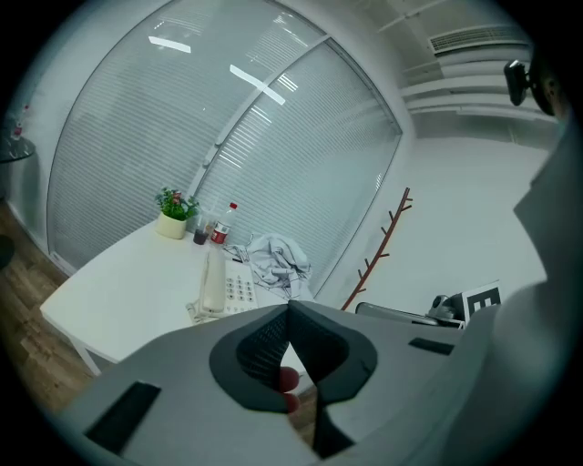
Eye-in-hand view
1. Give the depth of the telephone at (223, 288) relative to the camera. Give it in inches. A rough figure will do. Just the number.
12
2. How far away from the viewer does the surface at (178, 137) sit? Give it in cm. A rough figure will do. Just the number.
44
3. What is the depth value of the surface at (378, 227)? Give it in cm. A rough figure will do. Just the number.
102
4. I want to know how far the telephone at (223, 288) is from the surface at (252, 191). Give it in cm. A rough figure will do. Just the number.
50
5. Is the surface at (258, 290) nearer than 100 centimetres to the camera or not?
yes
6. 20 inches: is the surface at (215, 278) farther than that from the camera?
no
